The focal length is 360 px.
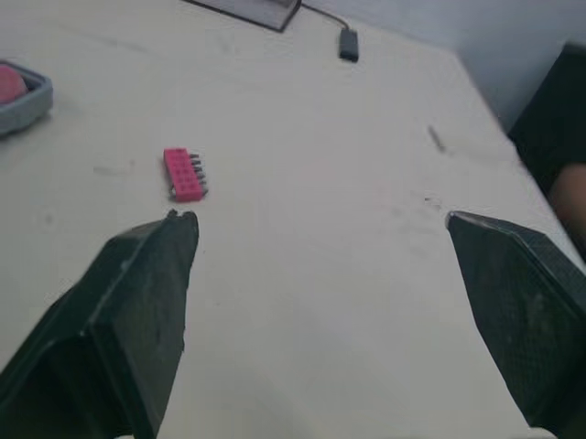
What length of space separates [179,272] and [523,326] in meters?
0.073

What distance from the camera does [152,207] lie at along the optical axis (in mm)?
249

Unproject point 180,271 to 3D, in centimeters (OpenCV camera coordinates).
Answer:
(-2.7, 1.2, 8.6)

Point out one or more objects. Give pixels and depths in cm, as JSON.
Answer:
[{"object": "bit holder", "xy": [185, 175], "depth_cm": 26.7}]

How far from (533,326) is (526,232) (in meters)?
0.019

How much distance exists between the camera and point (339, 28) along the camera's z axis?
0.673 metres

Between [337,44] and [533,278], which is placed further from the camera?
[337,44]

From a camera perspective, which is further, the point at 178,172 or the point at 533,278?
the point at 178,172

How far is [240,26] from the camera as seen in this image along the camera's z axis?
58.2 centimetres

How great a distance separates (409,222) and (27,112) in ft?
1.015

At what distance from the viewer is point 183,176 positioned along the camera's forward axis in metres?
0.265

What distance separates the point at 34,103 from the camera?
0.852 feet

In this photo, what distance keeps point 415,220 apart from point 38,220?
281mm

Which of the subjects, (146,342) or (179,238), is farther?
(179,238)

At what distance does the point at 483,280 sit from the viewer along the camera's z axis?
0.265 feet

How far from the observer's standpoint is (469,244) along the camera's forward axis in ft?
0.288

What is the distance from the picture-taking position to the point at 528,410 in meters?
0.066

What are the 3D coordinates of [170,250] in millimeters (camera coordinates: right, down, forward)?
(-27, 7, 79)
